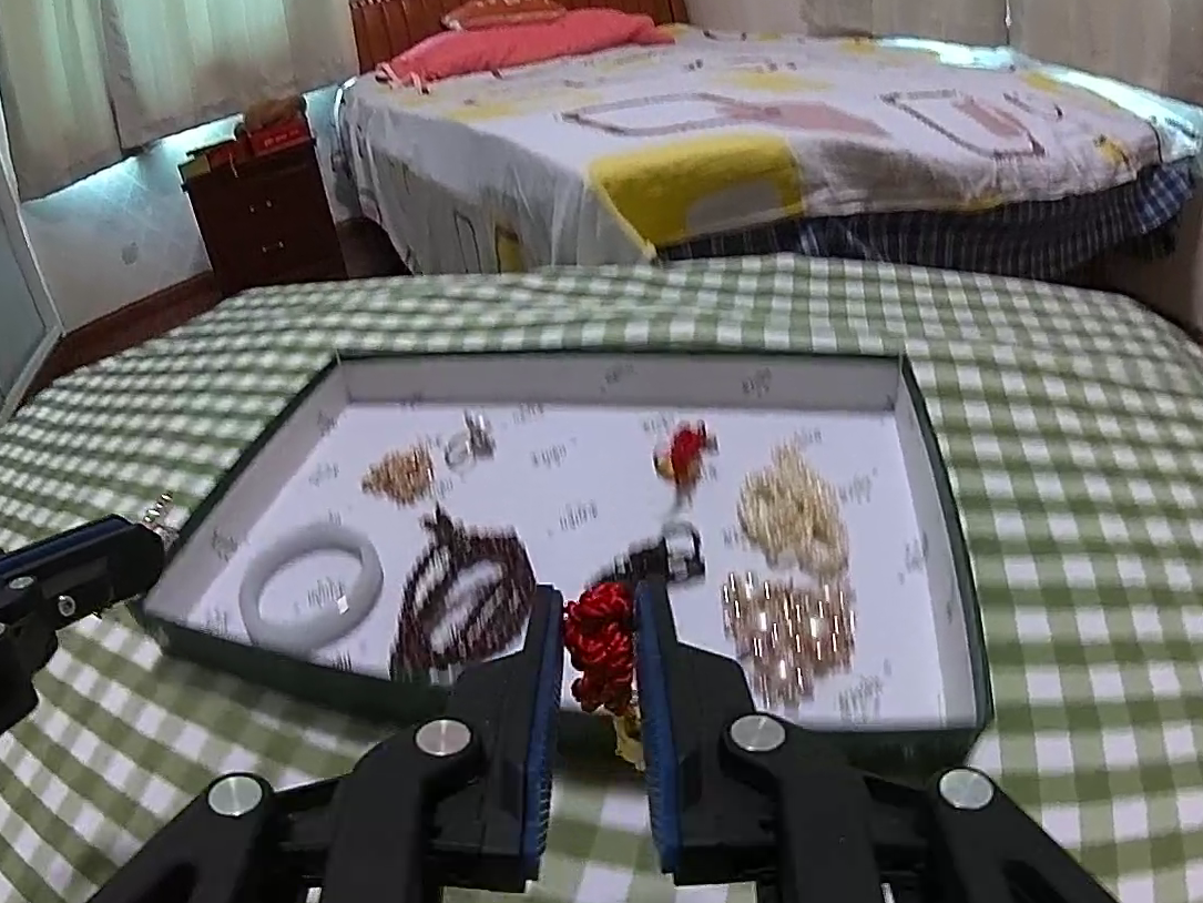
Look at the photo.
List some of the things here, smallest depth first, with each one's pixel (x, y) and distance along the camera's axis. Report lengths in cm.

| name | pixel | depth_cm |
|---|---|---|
| white bangle | [302, 636] | 25.5 |
| black hair clip | [675, 557] | 26.8 |
| dark red bead necklace | [470, 594] | 26.9 |
| white jewelry tray | [587, 456] | 34.0 |
| silver ring | [473, 444] | 35.8 |
| red pillow | [445, 54] | 188.1 |
| brown wooden nightstand | [266, 219] | 195.0 |

